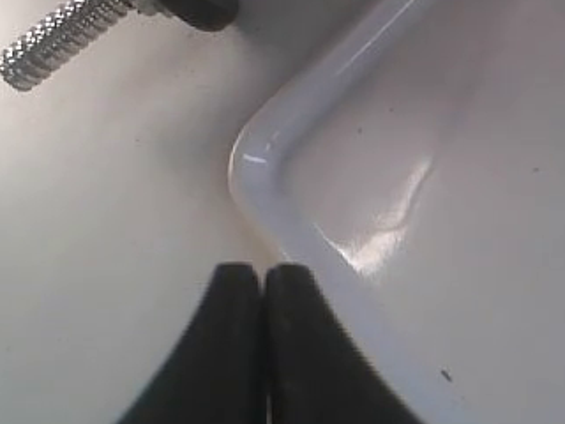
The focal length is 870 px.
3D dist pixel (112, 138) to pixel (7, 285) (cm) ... 8.5
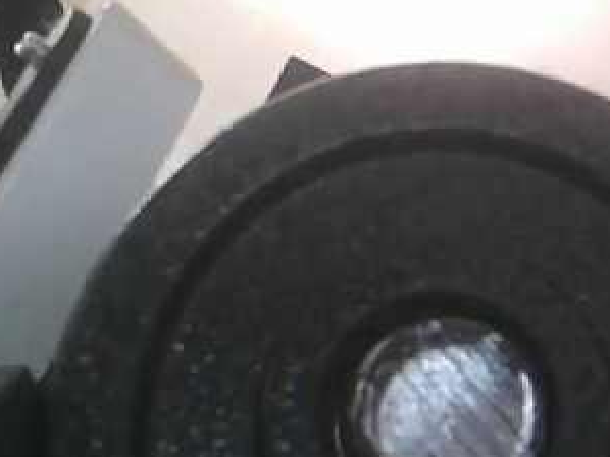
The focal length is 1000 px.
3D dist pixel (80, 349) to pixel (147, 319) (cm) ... 0.7
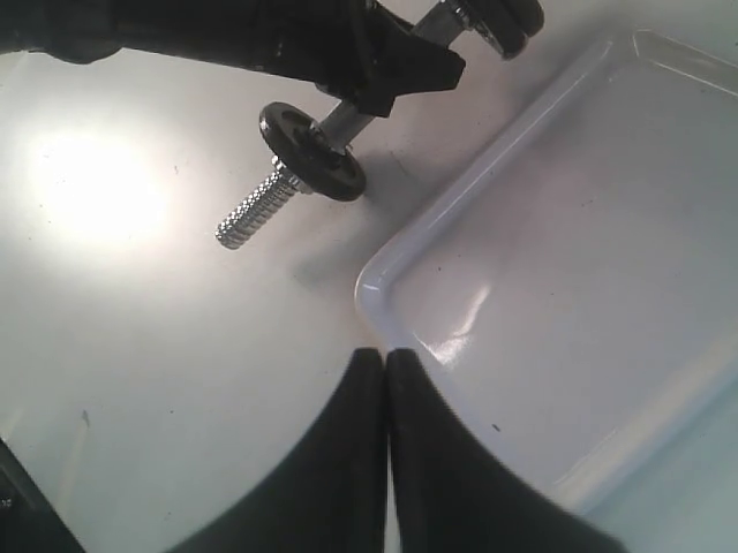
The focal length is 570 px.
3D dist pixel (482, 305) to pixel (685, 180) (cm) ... 13.2
